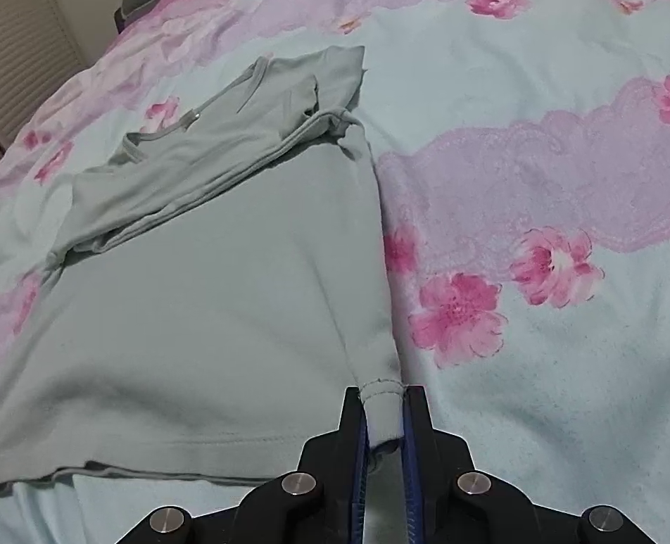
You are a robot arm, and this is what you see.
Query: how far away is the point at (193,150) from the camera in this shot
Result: Around 357 mm
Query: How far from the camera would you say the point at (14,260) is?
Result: Around 419 mm
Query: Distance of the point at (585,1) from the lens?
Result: Around 304 mm
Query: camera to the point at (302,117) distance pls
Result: Around 306 mm
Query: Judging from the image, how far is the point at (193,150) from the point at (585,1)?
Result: Around 392 mm
